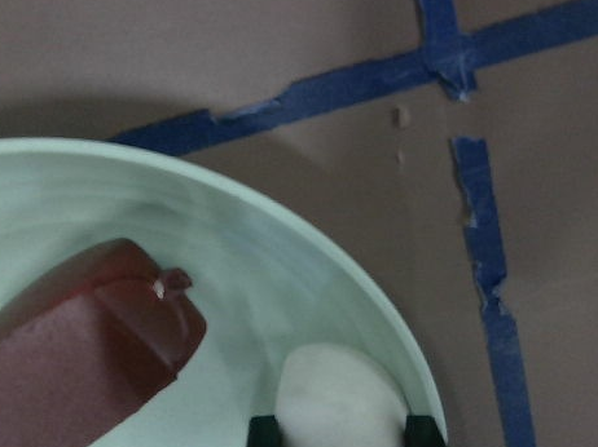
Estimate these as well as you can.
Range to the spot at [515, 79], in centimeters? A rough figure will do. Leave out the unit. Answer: 16
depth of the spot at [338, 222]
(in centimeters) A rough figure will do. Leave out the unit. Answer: 17
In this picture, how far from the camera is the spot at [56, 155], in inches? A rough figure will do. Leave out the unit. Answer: 6
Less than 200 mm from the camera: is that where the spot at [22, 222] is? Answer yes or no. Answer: Yes
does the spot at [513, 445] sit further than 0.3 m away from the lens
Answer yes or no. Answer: No
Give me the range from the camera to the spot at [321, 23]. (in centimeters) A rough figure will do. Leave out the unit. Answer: 15
